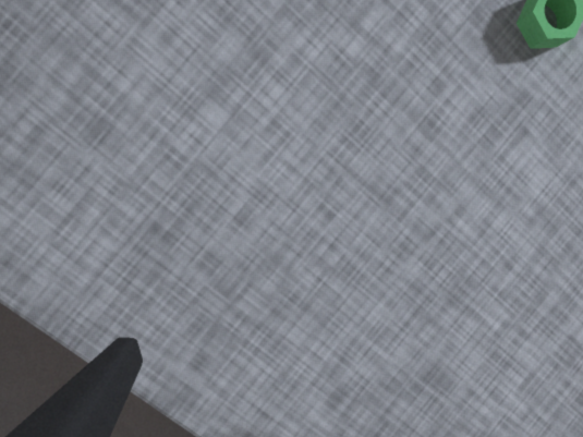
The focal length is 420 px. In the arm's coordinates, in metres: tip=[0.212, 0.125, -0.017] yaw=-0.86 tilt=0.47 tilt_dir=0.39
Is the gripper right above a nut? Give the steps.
Nut: pixel (563, 12)
Where the gripper would land: (327, 306)
Offset right in the picture ≈ 0.075 m
Offset up in the picture ≈ 0.094 m
Picture right, in the arm's axes = (cos(yaw), sin(yaw)) = (cos(-0.86), sin(-0.86)) = (0.652, -0.758)
Picture up, in the arm's axes = (-sin(yaw), cos(yaw)) = (0.758, 0.652)
Move = offset right × picture right + offset up × picture up = 0.075 × (0.652, -0.758) + 0.094 × (0.758, 0.652) = (0.120, 0.004) m
Target = tip + move = (0.212, 0.125) + (0.120, 0.004) = (0.332, 0.129) m
Distance to move = √(0.120² + 0.004²) = 0.120 m
Lined up (within 0.02 m)? 0.120 ≥ 0.02, so no
